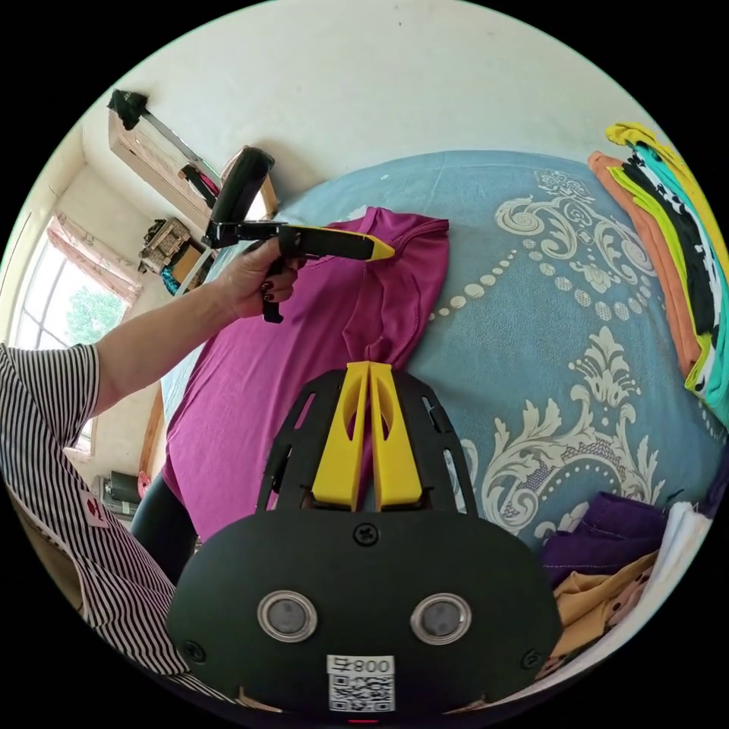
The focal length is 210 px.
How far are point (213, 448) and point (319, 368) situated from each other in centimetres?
22.0

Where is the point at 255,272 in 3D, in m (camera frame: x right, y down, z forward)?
(-0.113, -0.102, 0.187)

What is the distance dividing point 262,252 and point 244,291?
0.05 meters

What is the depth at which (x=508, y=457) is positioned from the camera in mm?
112

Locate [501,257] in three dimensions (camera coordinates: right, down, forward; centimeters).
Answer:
(13.3, -11.3, 16.8)

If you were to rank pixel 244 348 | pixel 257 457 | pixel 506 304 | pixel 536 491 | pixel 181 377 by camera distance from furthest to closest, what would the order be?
pixel 181 377 → pixel 244 348 → pixel 257 457 → pixel 506 304 → pixel 536 491

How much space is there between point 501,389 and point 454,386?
34 mm

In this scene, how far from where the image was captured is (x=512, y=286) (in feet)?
0.50

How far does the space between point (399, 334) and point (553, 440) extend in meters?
0.14

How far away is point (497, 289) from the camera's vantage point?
0.16 m

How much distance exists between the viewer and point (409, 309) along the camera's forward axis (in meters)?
0.19

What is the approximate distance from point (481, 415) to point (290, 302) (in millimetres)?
286

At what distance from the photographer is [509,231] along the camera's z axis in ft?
0.57

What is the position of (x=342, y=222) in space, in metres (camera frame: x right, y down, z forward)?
(-0.040, -0.256, 0.310)

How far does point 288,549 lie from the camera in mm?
40

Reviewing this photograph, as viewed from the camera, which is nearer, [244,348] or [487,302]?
[487,302]

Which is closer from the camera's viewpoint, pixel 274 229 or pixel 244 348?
pixel 274 229

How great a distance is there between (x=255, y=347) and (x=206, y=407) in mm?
152

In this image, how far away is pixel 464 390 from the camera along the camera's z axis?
143mm

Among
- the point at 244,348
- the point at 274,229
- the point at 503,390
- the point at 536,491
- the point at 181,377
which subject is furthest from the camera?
the point at 181,377

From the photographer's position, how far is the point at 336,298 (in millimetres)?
249

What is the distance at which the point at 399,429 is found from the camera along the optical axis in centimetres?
8.0

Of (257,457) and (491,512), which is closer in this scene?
(491,512)
